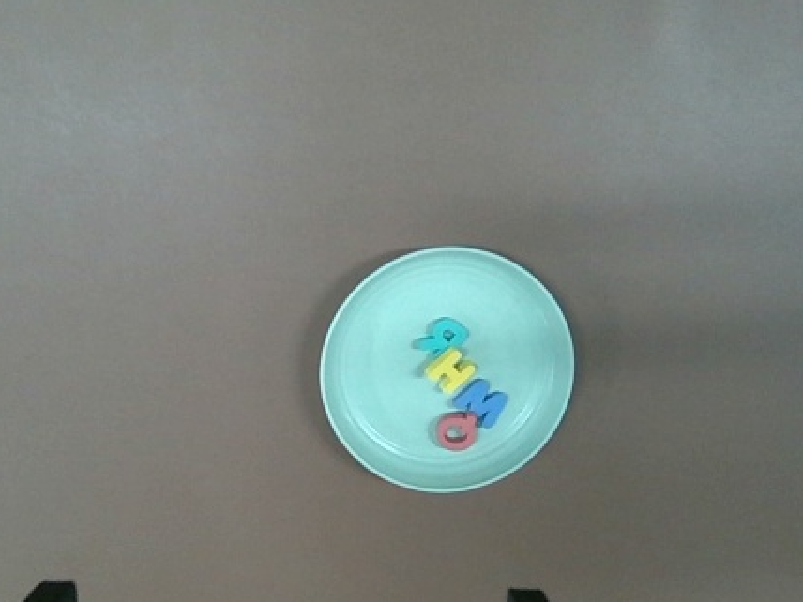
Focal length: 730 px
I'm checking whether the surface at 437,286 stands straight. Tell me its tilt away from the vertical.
86 degrees
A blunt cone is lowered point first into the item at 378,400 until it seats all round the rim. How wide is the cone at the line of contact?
7.5 inches
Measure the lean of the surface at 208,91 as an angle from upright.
90 degrees
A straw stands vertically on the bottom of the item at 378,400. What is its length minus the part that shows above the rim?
0.8 inches
